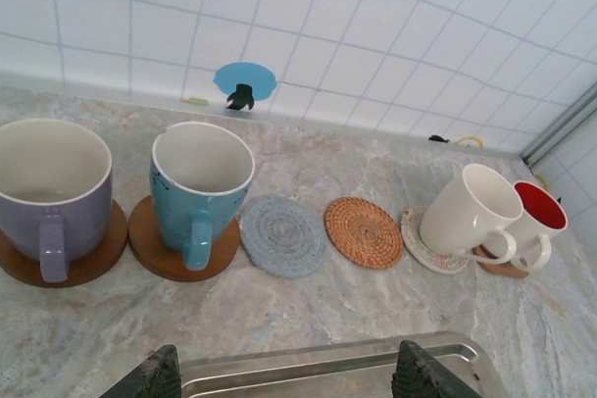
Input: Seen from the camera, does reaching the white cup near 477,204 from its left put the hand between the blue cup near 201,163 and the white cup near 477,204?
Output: yes
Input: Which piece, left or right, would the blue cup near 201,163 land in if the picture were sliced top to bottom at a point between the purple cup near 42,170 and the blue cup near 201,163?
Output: right
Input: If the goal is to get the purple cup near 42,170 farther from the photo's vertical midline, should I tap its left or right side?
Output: right
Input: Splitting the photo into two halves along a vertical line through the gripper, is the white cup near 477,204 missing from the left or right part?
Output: left
